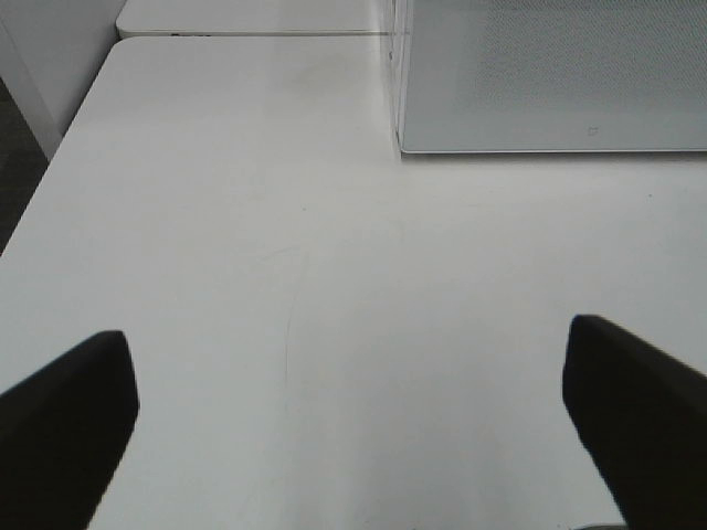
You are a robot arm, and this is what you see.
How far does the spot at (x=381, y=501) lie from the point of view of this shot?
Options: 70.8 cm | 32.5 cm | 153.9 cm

32.5 cm

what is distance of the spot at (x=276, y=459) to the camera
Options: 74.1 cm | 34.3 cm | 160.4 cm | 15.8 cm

34.3 cm

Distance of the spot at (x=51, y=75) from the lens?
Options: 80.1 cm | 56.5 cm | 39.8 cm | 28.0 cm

56.5 cm

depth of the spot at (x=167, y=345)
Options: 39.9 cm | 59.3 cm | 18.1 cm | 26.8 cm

39.9 cm

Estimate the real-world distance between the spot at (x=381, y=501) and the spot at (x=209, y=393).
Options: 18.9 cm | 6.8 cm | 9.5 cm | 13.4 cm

13.4 cm

